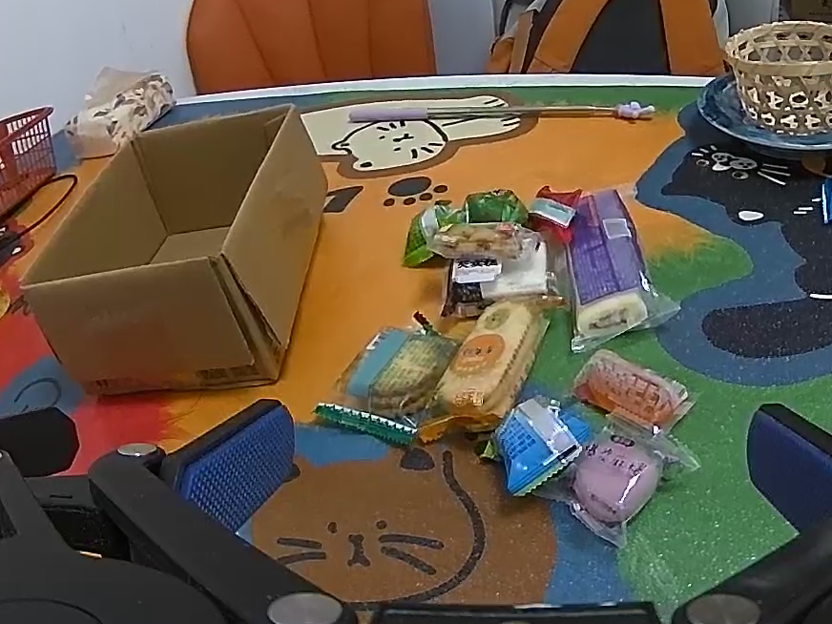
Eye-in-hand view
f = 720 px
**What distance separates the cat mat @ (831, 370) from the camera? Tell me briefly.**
Depth: 360 millimeters.

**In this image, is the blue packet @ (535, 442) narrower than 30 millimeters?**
Nope.

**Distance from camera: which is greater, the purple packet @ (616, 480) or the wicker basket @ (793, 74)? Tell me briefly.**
The wicker basket is farther.

